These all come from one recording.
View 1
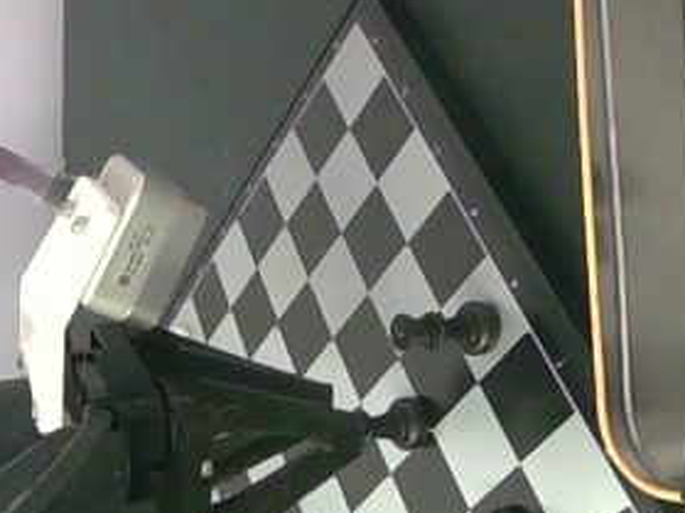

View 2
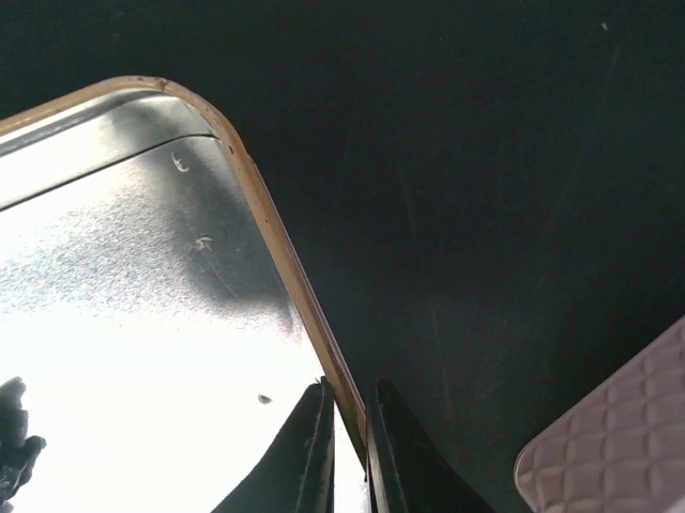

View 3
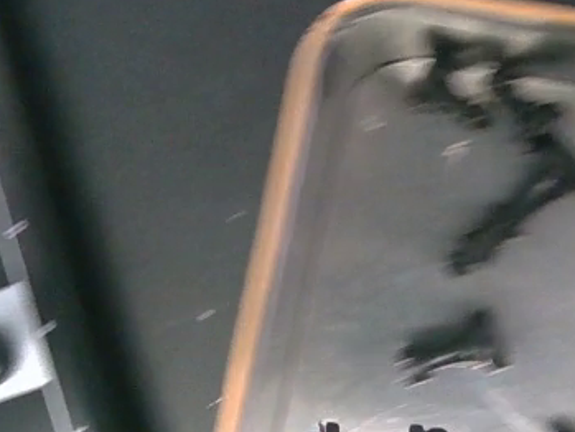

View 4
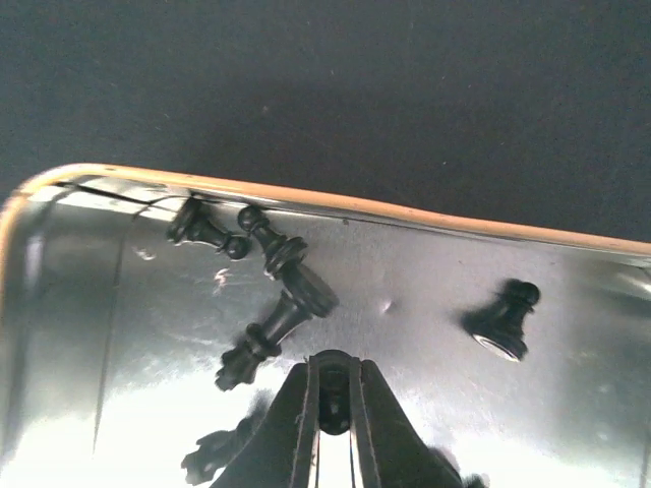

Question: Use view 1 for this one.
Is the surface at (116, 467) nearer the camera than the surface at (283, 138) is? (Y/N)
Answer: Y

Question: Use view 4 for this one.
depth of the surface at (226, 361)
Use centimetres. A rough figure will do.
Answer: approximately 12 cm

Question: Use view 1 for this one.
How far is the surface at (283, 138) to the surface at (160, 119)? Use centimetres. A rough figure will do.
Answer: approximately 17 cm

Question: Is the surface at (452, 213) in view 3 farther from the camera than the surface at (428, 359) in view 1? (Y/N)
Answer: N

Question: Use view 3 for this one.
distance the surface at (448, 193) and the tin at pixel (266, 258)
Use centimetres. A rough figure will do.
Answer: approximately 7 cm

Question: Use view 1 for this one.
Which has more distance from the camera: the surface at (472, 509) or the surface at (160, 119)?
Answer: the surface at (160, 119)

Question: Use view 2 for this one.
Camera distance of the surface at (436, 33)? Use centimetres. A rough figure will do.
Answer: approximately 14 cm

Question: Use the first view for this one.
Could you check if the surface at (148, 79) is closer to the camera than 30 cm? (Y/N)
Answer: N

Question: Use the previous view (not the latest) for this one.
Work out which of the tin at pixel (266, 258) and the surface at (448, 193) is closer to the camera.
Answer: the tin at pixel (266, 258)

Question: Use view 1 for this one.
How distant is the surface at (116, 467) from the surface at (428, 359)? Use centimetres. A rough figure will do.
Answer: approximately 27 cm

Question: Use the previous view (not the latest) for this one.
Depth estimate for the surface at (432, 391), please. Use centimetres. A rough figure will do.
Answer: approximately 18 cm

